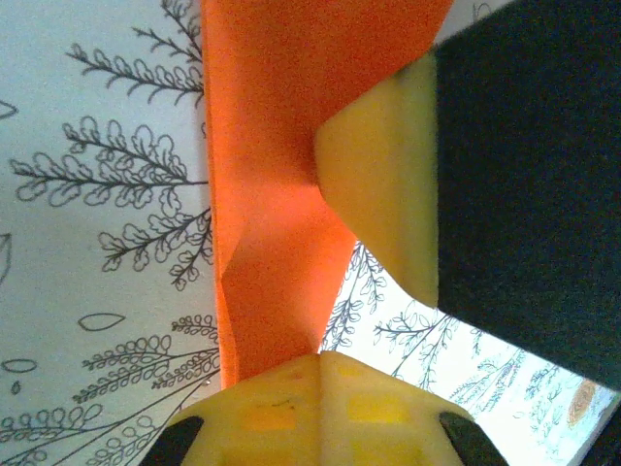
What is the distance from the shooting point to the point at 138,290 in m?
0.070

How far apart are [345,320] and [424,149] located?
0.065 meters

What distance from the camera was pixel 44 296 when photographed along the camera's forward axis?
0.201 ft

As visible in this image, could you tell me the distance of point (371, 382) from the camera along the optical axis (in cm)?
7.4

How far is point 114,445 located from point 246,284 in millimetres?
40

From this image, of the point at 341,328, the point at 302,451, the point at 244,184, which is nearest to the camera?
the point at 302,451

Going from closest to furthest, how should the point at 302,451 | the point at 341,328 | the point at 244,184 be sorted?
1. the point at 302,451
2. the point at 244,184
3. the point at 341,328

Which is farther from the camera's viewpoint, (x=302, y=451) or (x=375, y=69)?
(x=375, y=69)

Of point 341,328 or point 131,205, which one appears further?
point 341,328

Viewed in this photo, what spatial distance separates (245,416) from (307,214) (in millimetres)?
41

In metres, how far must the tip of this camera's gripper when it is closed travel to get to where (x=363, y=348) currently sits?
0.020

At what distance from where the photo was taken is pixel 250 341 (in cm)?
8.5

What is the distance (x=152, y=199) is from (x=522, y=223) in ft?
0.192

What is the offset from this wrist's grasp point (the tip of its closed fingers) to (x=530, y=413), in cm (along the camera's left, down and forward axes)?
(-11.2, 6.0, 10.4)

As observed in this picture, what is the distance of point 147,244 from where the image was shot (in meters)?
0.069

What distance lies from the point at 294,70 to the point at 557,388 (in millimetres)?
231

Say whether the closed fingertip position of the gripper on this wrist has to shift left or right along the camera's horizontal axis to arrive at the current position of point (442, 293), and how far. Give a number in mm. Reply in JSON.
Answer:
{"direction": "right", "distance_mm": 17}

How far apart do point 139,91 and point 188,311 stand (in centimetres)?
4.2

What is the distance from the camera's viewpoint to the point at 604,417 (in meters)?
0.288

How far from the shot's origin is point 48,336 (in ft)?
0.207

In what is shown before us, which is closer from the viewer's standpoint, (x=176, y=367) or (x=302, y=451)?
(x=302, y=451)

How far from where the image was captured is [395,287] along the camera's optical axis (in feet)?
0.364

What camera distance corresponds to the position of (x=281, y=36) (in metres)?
0.071

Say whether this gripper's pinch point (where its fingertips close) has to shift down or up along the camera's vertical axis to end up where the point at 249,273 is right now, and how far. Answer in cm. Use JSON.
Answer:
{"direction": "up", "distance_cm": 2.6}

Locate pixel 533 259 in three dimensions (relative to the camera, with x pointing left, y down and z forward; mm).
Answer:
(-26, 3, 45)

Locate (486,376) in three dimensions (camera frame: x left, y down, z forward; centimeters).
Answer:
(-7.3, 6.0, 15.8)

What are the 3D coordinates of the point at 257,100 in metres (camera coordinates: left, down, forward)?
(0.011, -0.025, 0.071)
